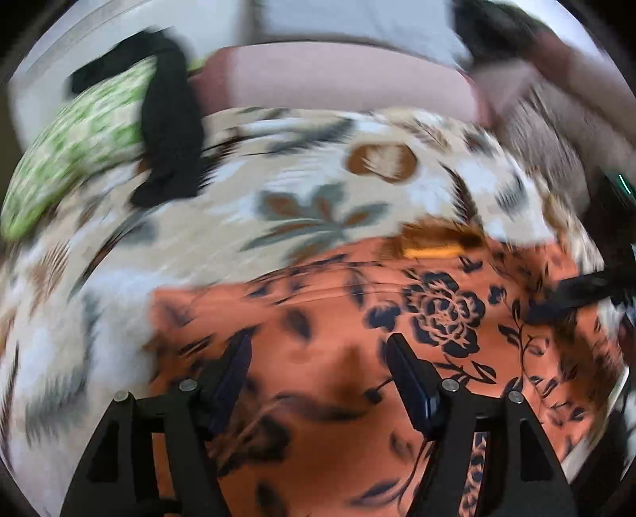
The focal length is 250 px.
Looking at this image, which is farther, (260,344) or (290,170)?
(290,170)

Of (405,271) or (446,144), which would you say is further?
(446,144)

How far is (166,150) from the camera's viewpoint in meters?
0.28

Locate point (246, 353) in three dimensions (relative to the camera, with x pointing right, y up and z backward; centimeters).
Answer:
(-3.2, -3.7, -10.3)

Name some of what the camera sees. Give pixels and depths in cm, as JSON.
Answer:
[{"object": "leaf-print bedspread", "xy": [278, 190], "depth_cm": 28.8}, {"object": "black cloth", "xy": [171, 132], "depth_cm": 28.2}, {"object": "orange floral garment", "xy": [357, 318], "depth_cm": 15.9}, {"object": "pink pillow", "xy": [338, 80], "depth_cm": 39.7}, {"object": "leaf-patterned bedspread", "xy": [318, 190], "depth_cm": 29.0}]

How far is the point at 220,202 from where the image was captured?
0.27 meters

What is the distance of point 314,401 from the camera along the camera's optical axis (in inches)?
4.89

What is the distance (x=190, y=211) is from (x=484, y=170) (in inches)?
20.35

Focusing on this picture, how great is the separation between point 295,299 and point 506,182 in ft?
1.59

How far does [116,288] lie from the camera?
157 mm

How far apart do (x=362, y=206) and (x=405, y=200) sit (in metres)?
0.06

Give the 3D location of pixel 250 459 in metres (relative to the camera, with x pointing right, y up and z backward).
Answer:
(-0.036, -0.101, -0.101)

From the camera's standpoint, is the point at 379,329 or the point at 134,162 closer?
the point at 379,329

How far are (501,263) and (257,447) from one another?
0.27 meters

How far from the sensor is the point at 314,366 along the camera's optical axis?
0.14 meters

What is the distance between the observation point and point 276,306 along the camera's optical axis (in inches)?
6.28

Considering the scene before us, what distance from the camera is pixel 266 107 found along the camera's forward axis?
0.40m

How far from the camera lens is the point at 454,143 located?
0.43 m
